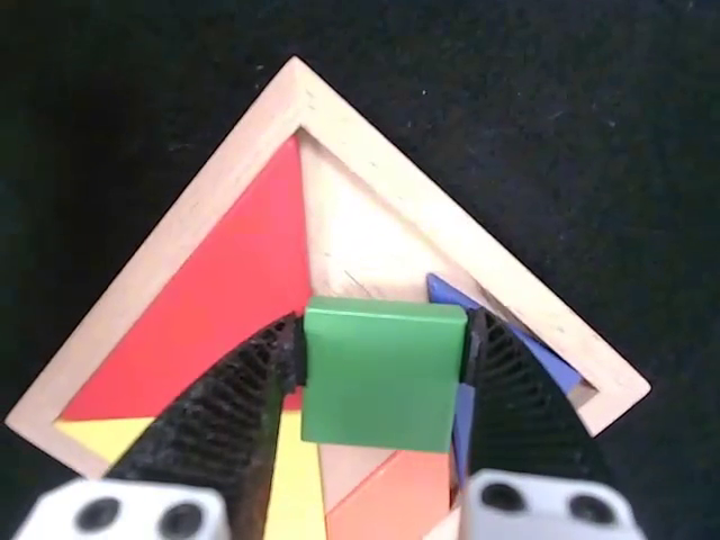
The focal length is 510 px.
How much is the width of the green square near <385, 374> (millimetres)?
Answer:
36 millimetres
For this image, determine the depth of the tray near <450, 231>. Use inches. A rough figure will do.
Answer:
5 inches
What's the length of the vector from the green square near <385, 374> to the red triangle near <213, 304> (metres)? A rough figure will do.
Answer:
0.04 metres
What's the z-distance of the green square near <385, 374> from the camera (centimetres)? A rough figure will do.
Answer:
12 centimetres
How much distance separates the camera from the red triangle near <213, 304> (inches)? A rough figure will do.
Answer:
5 inches
